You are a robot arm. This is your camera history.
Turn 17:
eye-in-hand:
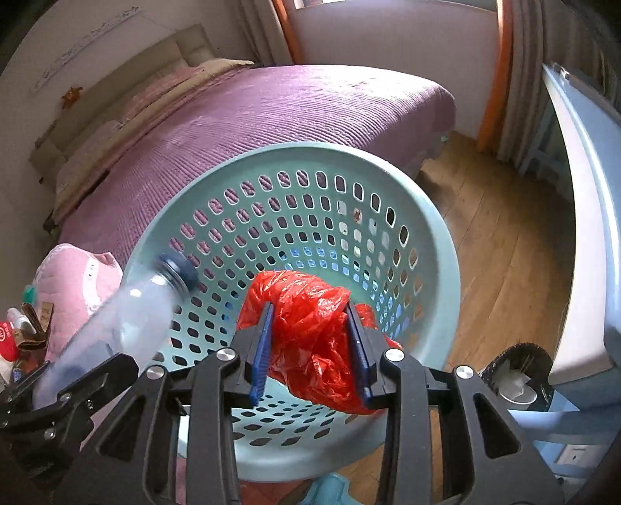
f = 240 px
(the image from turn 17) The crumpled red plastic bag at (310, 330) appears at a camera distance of 0.107 metres.
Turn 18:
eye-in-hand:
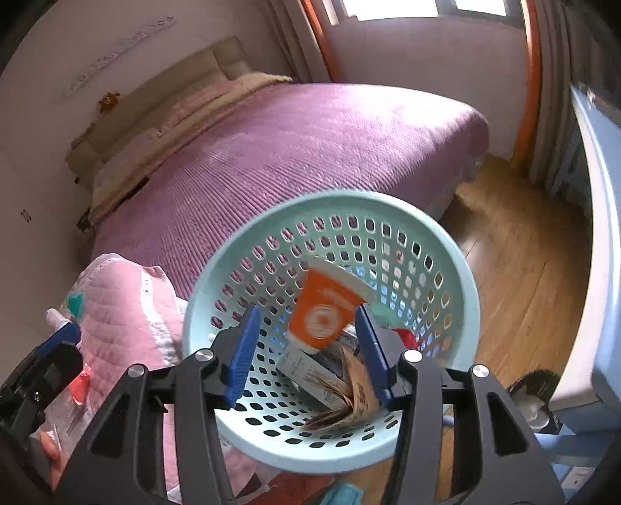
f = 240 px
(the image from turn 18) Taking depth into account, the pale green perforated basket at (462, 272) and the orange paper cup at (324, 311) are 0.168 metres apart.
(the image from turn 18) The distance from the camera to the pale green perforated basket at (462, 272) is 0.159 metres.
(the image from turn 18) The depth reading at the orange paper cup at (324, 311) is 0.282 metres.
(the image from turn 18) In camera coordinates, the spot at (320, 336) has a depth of 0.281 metres.
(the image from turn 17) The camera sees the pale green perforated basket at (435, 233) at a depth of 0.131 metres.
